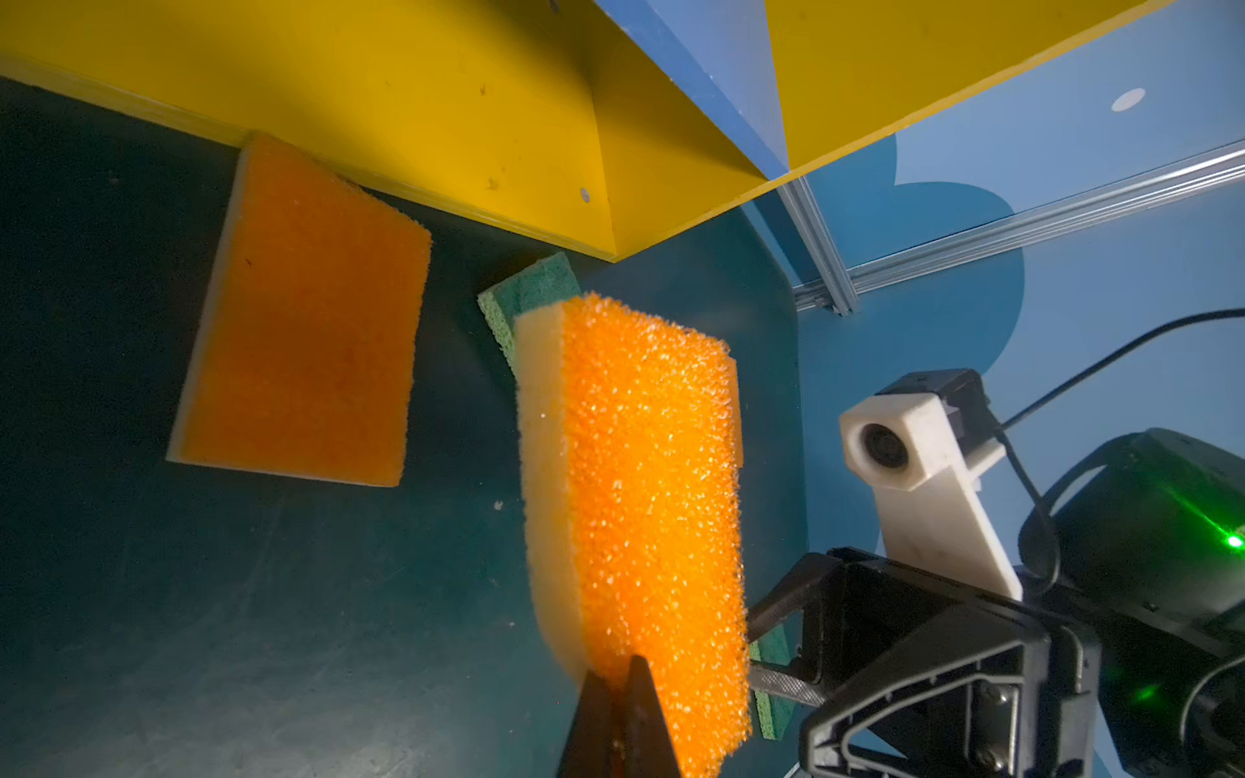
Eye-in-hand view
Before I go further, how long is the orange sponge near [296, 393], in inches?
4.4 inches
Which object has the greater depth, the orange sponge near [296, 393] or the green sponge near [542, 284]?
the green sponge
